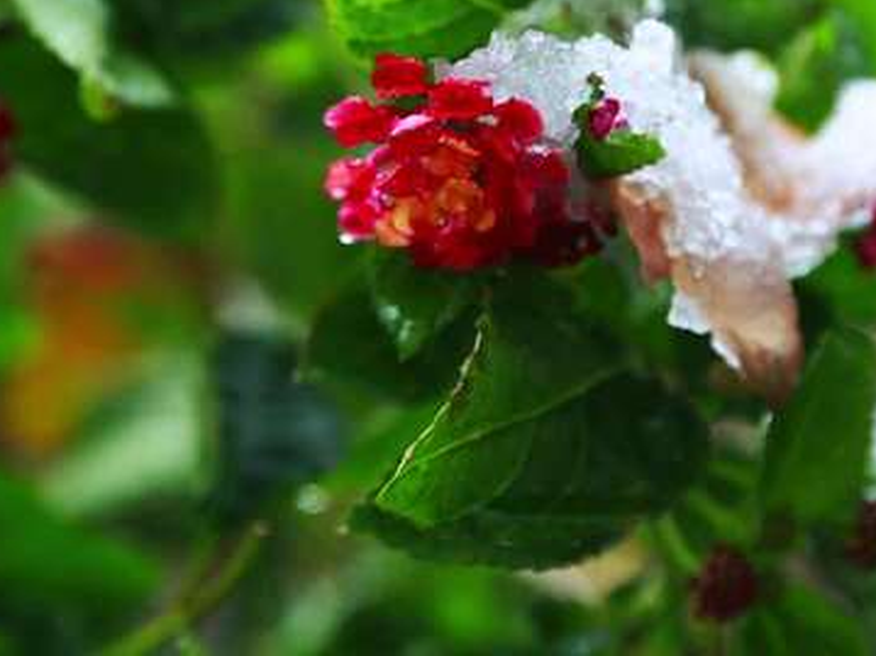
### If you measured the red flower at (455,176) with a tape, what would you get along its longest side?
3.1 centimetres

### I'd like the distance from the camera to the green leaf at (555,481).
31.8 centimetres

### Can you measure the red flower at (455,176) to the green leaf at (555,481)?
4.1 centimetres

